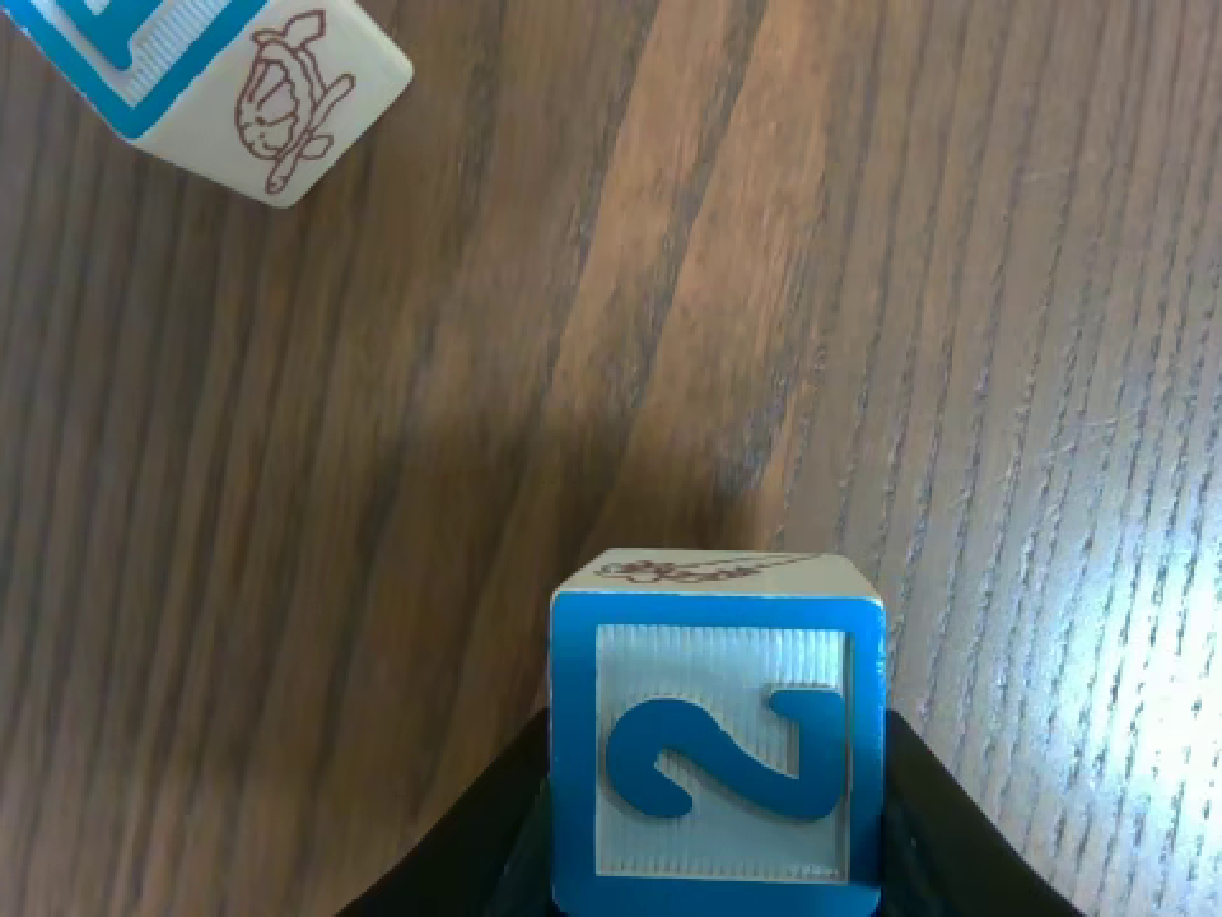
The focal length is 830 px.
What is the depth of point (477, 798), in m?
0.070
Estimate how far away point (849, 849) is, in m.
0.072
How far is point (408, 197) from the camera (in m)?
0.123
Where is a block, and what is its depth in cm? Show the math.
Pixel: (716, 645)
Edge pixels: (553, 733), (882, 733)
Size in the image = 882 - 553 = 329 px
Physical size ≈ 2.9 cm
Depth = focal length × physical size / size in the image = 830 × 2.9 / 329 = 7.3 cm
